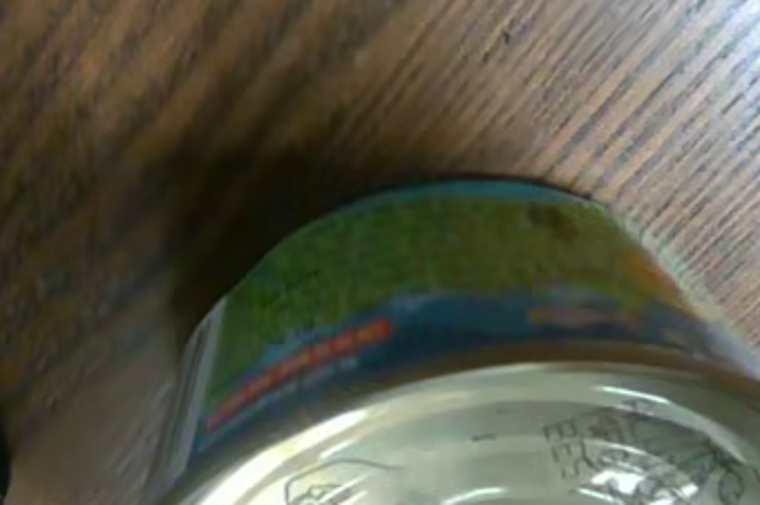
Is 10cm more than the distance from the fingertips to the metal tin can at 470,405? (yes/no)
Yes.

